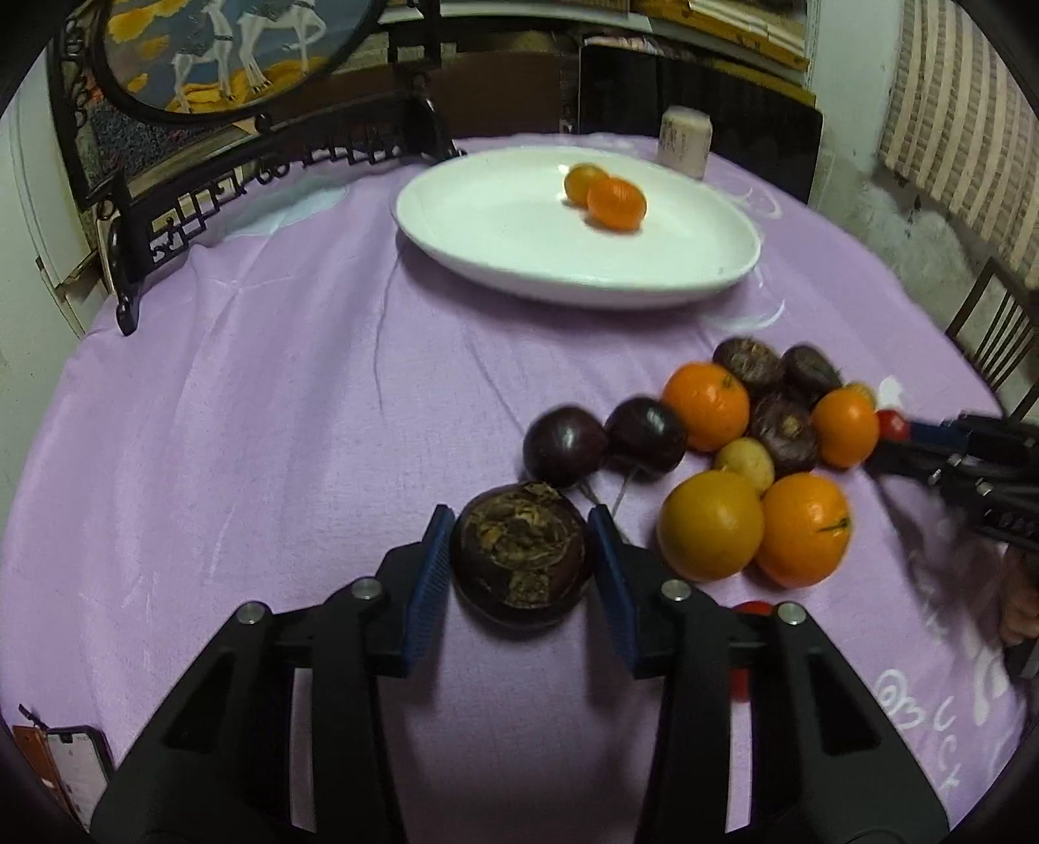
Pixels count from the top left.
Tell me how wide the dark brown mangosteen at <519, 561> is.
Answer:
3.8 centimeters
So how far away from us is the white plate at <506, 247> in this picture?
Answer:
24.9 centimeters
how far away is the dark brown mangosteen at <519, 561> from the camera in this shot
Answer:
10.0 centimeters
